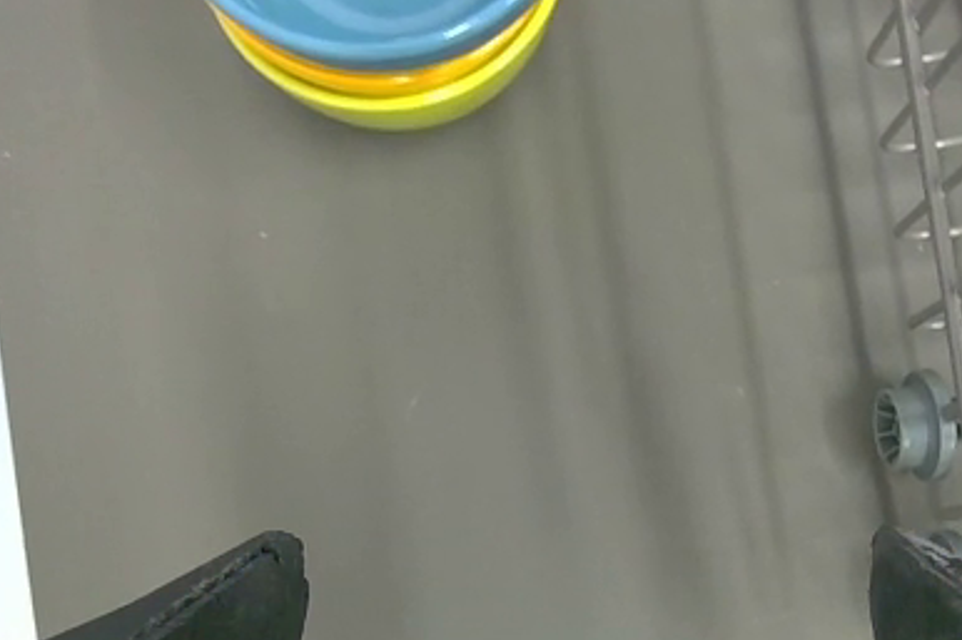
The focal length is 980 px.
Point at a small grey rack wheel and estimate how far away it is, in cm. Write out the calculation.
Position in the image: (915, 429)
Edge pixels: (915, 372), (915, 476)
Size in pixels = 476 - 372 = 104 px
Actual size ≈ 3.4 cm
Distance = focal length · actual size / size in pixels = 980 · 3.4 / 104 = 32.0 cm
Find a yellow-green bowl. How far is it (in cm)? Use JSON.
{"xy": [449, 103], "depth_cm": 28.9}
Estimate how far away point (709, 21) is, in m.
0.345
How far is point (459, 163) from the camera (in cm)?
34.0
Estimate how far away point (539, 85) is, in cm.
34.3
